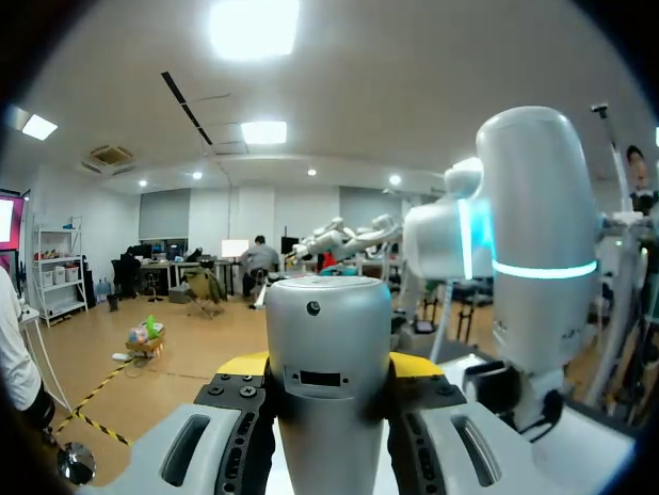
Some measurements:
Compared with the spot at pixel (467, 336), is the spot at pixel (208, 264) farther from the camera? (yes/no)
yes
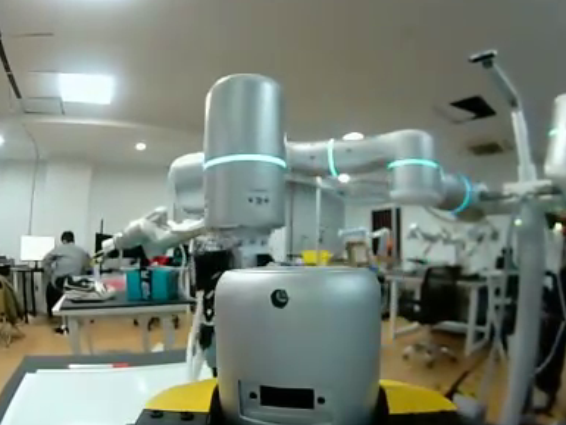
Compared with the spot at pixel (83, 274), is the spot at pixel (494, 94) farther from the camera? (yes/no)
no
